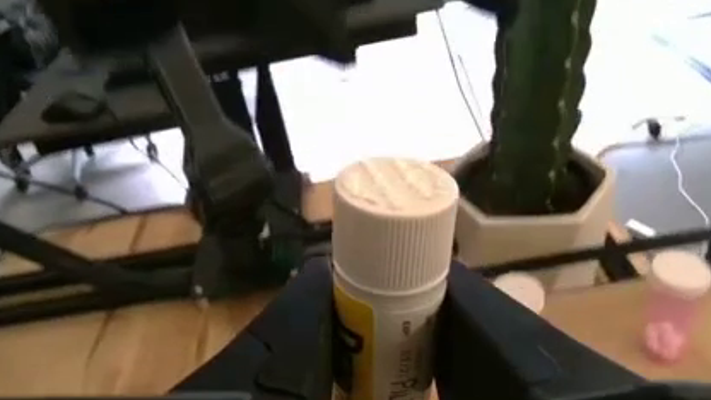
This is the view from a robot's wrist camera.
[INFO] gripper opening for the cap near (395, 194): 1.8 cm
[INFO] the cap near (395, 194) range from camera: 8.3 cm
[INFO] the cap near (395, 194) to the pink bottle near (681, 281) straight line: 25.4 cm
